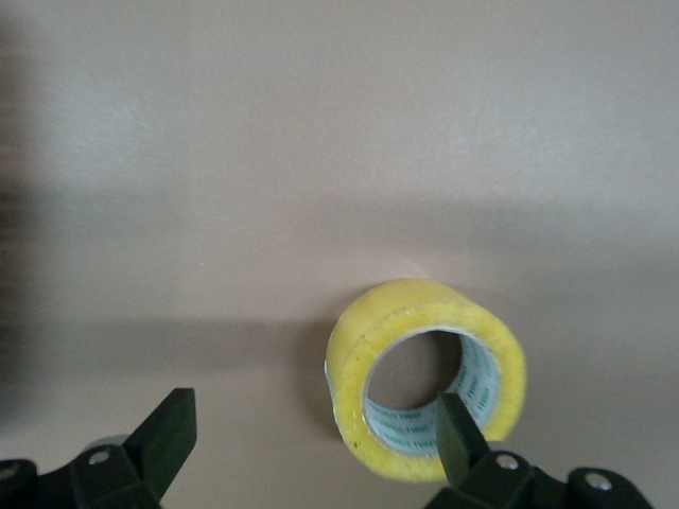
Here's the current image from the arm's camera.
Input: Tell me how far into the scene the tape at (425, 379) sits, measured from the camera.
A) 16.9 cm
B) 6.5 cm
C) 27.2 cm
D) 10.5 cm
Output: C) 27.2 cm
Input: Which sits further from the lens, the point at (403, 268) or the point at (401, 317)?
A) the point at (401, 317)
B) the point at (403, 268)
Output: B) the point at (403, 268)
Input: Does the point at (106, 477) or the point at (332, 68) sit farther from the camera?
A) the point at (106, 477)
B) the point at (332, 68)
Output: B) the point at (332, 68)
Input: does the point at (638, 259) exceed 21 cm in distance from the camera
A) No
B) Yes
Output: B) Yes
